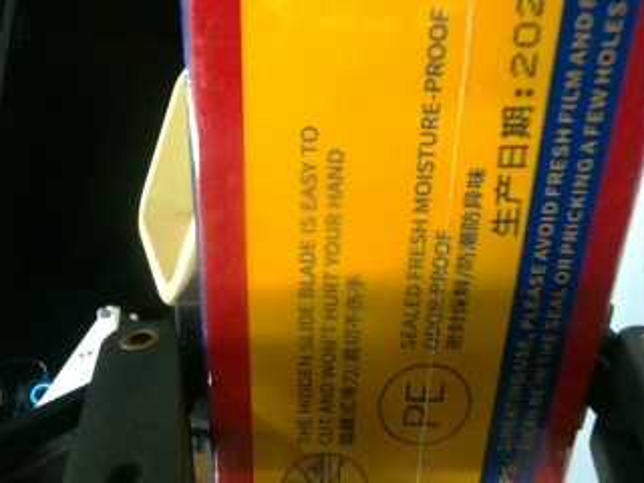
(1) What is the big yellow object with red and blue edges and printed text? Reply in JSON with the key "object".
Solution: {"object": "box of cling film"}
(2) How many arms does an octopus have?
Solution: Eight arms
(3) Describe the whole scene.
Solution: A yellow box with red and blue stripes and printed English and Chinese text fills most of the view, with its writing turned sideways. Dark gripper parts are visible at the lower left and right edges. Behind it are a cream-coloured object and a white piece against a mostly dark background.
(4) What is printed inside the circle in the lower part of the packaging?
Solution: The letters "PE" are printed inside the circle.
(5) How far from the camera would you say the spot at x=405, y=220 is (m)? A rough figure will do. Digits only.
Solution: 0.06
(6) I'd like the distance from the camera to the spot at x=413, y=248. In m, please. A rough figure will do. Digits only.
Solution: 0.07
